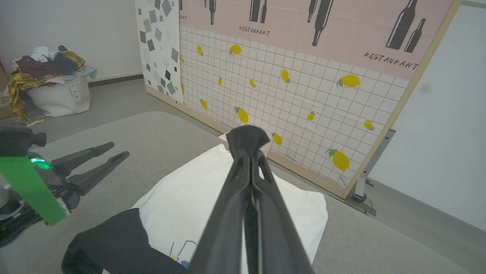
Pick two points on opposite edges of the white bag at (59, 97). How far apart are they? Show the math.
True span: about 21.8 cm
Edge pixels: (56, 83), (63, 115)
Span in the image = sqrt((63 - 56)^2 + (115 - 83)^2) = 33 px
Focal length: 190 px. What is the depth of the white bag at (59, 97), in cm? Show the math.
Depth = focal length * true span / span in the image = 190 * 21.8 / 33 = 125.5 cm
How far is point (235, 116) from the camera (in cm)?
114.4
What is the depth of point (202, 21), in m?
1.03
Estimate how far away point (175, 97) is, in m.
1.45
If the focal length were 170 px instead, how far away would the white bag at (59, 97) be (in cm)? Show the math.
Depth = focal length * true span / span in the image = 170 * 21.8 / 33 = 112.3 cm
